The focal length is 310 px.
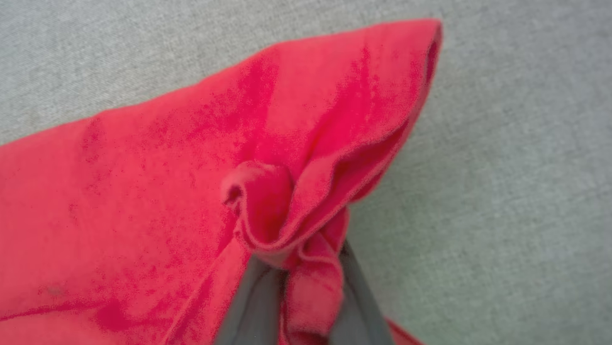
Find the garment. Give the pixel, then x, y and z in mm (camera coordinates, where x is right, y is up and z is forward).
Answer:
(104, 206), at (-83, -14, 122)

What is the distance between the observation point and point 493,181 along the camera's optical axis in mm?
109

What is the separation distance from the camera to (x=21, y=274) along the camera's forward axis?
12.2 cm

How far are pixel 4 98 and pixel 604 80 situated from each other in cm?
25.2

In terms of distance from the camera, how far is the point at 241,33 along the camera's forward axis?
12.8 centimetres

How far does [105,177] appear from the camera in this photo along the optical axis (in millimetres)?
123

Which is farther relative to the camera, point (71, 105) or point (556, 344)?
point (71, 105)

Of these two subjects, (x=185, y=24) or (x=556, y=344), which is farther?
(x=185, y=24)

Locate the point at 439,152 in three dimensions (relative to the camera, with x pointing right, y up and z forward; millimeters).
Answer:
(48, 7, 113)

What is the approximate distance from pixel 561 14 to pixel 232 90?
0.126 m

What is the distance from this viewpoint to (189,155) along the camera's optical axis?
0.392 feet

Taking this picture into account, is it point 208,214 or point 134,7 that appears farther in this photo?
point 134,7

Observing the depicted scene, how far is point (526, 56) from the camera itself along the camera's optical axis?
0.376ft

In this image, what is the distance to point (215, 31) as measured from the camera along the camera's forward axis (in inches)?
5.12

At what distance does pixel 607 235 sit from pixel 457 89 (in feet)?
0.237

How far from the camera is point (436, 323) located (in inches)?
4.19

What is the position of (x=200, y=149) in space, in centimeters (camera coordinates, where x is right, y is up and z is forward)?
(-4.1, 0.9, 11.9)

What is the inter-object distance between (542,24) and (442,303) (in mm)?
109
